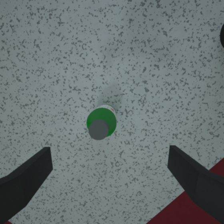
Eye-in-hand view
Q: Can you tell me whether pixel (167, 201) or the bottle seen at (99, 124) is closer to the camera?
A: The bottle seen at (99, 124)
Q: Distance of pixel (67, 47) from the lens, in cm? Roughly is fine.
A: Approximately 26cm
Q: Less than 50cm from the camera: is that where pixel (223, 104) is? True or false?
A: True
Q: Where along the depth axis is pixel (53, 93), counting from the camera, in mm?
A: Approximately 281mm
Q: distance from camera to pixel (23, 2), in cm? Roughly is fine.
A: Approximately 25cm
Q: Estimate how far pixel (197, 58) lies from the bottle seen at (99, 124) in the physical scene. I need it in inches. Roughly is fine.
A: Approximately 12in
